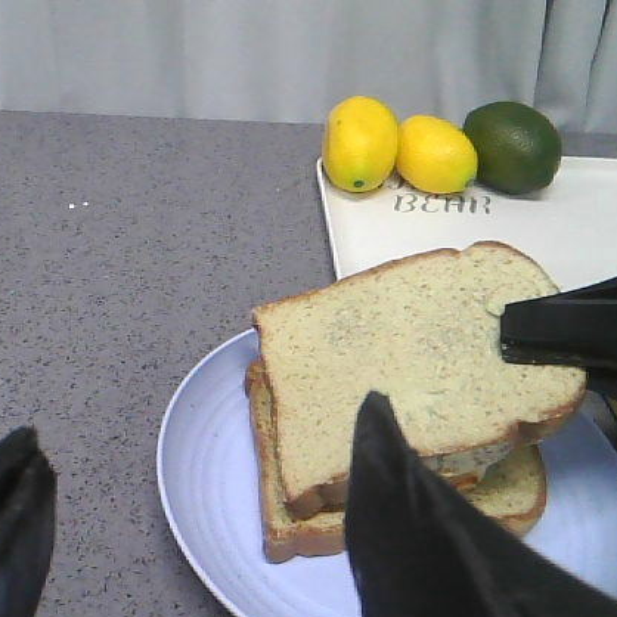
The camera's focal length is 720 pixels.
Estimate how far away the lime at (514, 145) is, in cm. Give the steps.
Physical span ≈ 7.6 cm
Edge pixels: (503, 103), (528, 192)
Span in the image = √((528 - 503)² + (192 - 103)²) = 92 px
Depth = focal length · physical span / span in the image = 720 · 7.6 / 92 = 59.5 cm
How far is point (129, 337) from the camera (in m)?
0.461
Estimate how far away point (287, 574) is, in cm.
33.4
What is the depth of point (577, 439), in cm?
37.5
